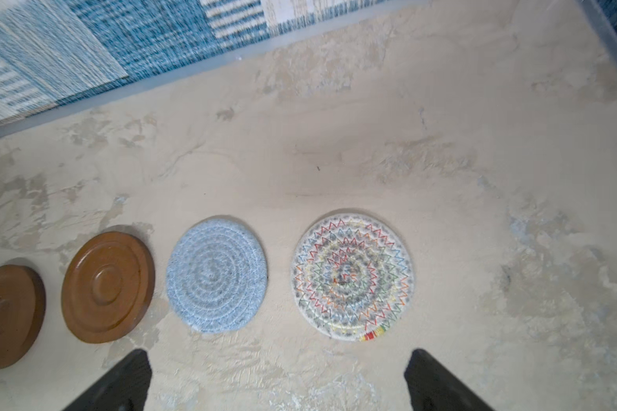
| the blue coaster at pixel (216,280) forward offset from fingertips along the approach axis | 0.148 m |
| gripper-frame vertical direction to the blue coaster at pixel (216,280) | down |
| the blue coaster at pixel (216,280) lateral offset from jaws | left: 0.059 m |
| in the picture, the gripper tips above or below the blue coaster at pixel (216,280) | below |
